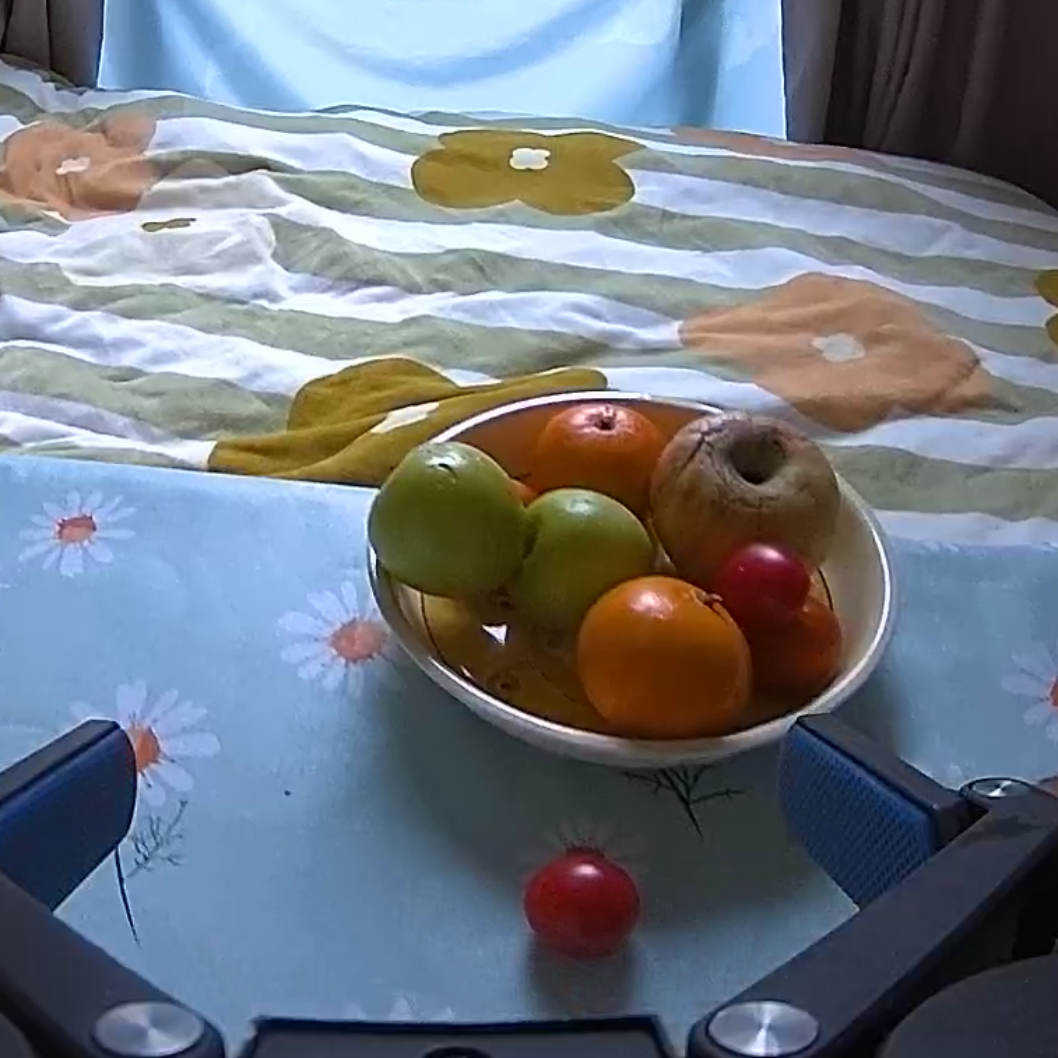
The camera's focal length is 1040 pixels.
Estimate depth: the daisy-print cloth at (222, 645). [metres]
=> Roughly 0.390 metres
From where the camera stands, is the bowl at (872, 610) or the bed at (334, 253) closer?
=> The bowl
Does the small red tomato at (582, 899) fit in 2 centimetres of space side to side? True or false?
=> False
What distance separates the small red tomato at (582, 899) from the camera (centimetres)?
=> Roughly 28.1 centimetres
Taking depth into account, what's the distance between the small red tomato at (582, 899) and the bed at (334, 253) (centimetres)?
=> Roughly 85.8 centimetres
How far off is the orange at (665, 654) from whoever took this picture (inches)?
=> Roughly 12.4 inches
